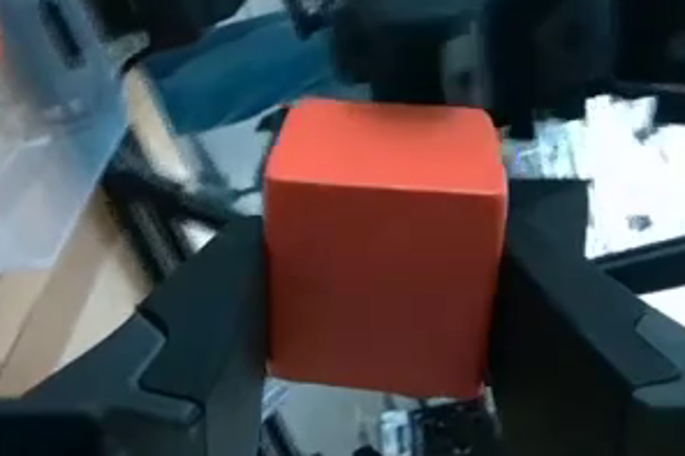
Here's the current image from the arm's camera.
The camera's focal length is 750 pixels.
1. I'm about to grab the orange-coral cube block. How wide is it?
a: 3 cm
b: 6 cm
a
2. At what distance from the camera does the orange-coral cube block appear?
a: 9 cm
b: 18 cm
a
